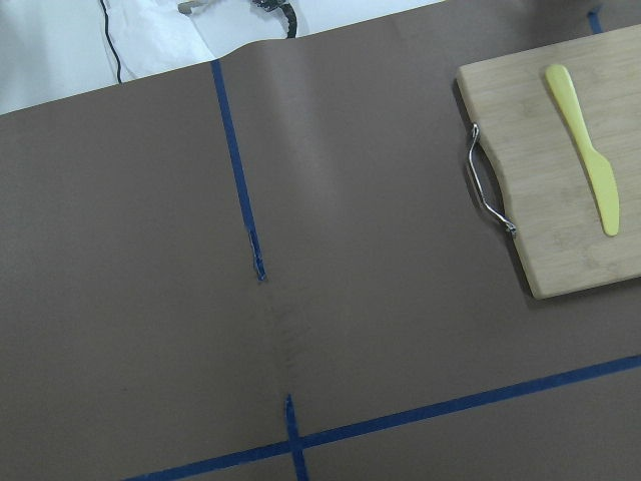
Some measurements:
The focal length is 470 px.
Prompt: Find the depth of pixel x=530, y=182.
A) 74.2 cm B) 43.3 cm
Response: B)

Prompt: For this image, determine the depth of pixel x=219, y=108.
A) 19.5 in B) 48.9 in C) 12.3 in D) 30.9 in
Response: A)

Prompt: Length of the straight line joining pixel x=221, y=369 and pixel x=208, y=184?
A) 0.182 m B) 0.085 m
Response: A)

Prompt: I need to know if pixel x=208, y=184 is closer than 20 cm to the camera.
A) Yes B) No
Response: B)

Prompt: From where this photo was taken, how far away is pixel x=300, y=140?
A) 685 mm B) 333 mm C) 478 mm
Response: C)

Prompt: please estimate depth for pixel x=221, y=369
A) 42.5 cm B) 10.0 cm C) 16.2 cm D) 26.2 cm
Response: A)

